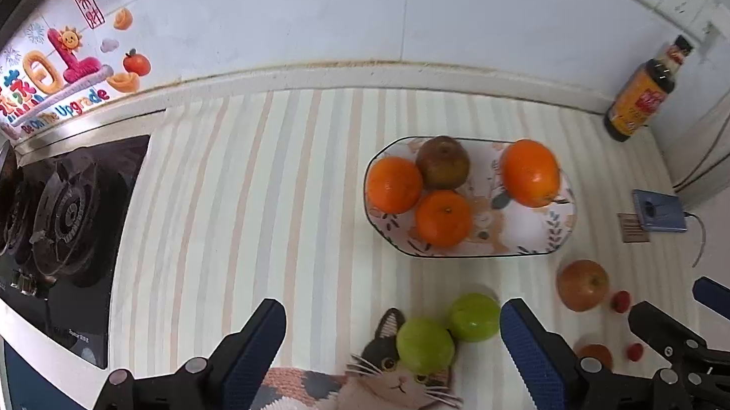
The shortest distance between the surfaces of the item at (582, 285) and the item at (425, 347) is 15.1 cm.
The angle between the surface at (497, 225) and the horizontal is 3°.
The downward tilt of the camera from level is 66°.
